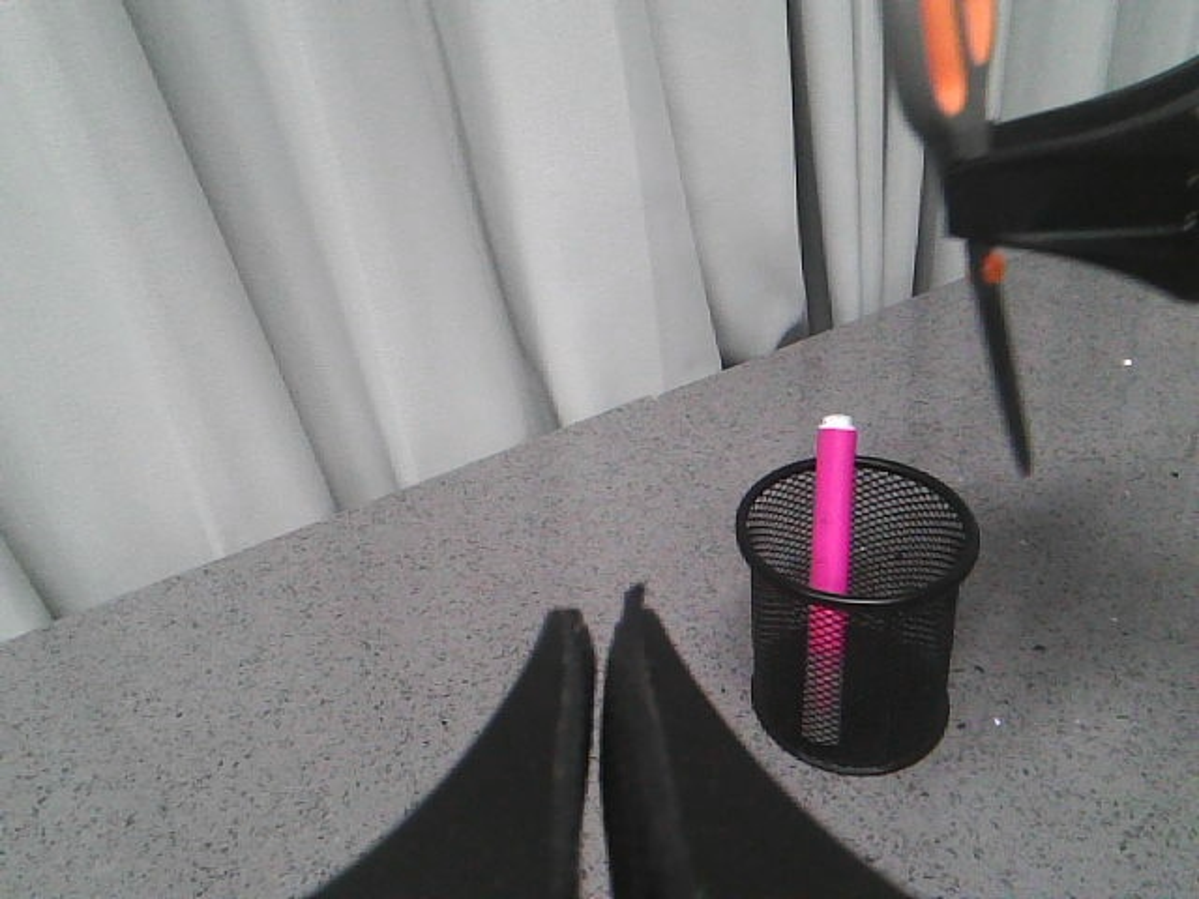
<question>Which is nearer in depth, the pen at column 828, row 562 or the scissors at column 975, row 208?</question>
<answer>the scissors</answer>
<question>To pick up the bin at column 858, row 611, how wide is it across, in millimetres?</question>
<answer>about 73 millimetres</answer>
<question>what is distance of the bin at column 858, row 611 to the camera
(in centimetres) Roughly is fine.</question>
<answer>about 32 centimetres</answer>
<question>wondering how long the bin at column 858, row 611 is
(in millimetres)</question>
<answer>about 125 millimetres</answer>
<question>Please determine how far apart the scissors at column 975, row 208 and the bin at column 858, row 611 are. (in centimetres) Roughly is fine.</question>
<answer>about 14 centimetres</answer>
